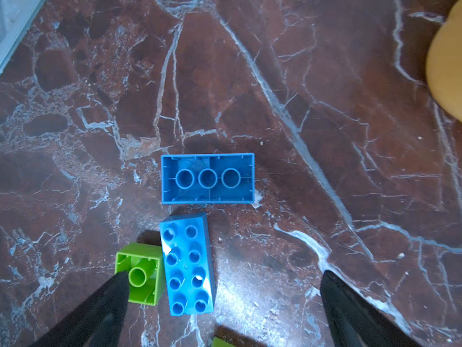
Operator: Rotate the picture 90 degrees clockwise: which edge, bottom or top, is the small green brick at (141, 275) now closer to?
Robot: top
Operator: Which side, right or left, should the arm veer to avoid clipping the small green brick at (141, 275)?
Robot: right
